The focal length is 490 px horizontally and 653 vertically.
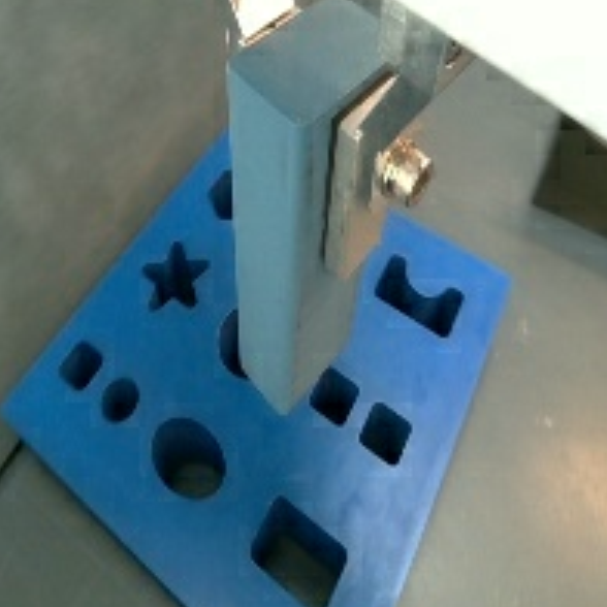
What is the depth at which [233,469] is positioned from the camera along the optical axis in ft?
0.85

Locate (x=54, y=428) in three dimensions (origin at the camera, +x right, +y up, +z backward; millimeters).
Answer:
(-143, -54, -269)

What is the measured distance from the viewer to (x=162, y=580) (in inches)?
9.21

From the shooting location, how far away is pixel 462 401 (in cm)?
27.9

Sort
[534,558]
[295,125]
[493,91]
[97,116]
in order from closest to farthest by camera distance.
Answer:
1. [295,125]
2. [534,558]
3. [97,116]
4. [493,91]

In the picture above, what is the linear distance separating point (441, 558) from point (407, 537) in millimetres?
59

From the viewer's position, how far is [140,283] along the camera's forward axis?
1.039 ft

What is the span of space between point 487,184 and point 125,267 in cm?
30.7

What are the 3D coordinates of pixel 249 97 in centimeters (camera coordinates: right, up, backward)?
(-1.4, 3.8, -12.0)

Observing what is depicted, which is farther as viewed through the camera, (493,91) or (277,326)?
(493,91)

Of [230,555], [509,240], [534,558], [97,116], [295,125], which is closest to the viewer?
[295,125]

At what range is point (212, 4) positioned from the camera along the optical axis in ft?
1.44

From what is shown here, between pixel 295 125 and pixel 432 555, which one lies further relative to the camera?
pixel 432 555

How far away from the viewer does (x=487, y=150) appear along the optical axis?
0.45m

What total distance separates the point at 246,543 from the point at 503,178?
329 millimetres

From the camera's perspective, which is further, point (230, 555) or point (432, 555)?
point (432, 555)

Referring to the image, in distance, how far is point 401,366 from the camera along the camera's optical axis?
28.9 centimetres

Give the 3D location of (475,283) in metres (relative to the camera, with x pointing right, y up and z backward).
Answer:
(0.110, 0.010, -0.317)

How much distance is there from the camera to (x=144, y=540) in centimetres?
24.2

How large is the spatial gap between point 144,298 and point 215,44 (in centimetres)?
21.7

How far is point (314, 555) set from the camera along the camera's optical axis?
0.28m

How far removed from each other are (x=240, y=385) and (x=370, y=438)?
0.08 metres
